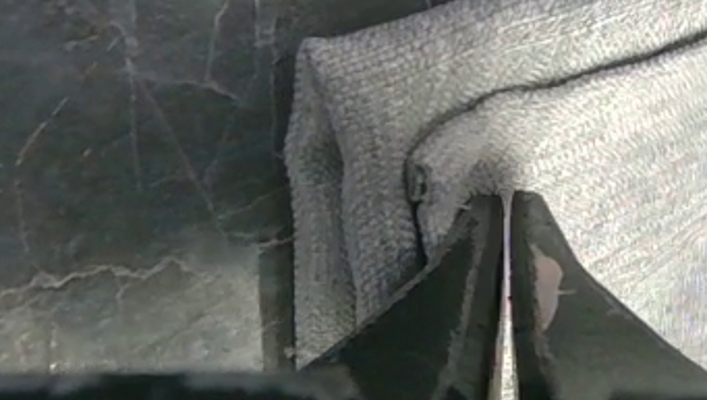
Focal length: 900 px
I want to know how far the surface at column 631, row 264 is from the camera.
a. 9 centimeters
b. 13 centimeters
c. 18 centimeters
d. 26 centimeters
=> c.
Which is nearer to the camera, would you say: the surface at column 658, row 75 or the surface at column 160, row 15?
a. the surface at column 658, row 75
b. the surface at column 160, row 15
=> b.
What's the range from the camera to the surface at column 415, row 233?
a. 22 centimeters
b. 8 centimeters
c. 14 centimeters
d. 5 centimeters
=> c.
What's the 3D distance the surface at column 380, row 289 to the surface at column 415, row 233?
=> 1 centimeter
